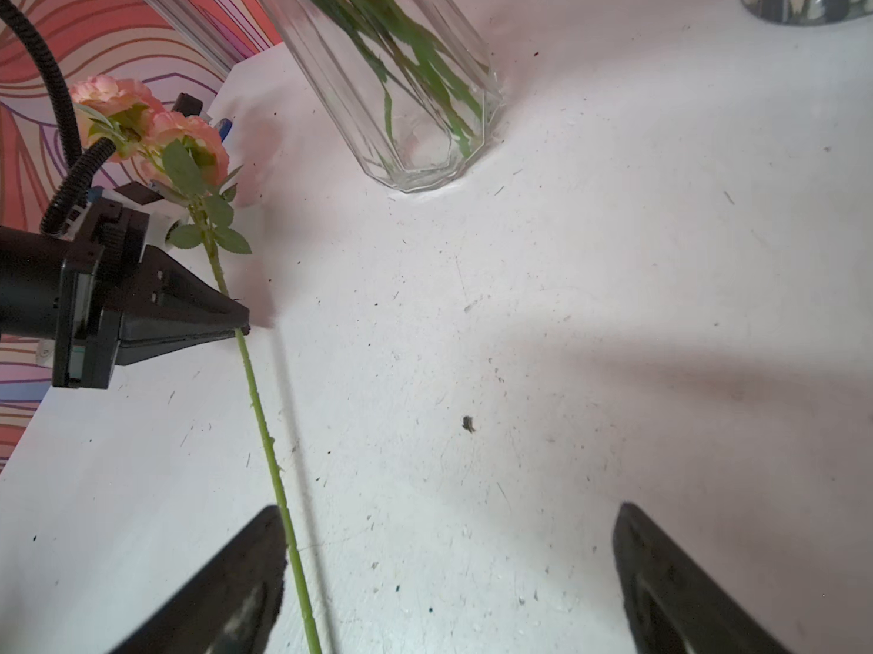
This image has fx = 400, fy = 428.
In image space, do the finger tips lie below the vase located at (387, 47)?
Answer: yes
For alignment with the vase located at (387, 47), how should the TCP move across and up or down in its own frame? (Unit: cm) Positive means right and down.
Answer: [-3.8, -10.7]
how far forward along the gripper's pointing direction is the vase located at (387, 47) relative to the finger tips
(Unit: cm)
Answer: 18.9
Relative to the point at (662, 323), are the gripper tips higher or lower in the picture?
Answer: lower
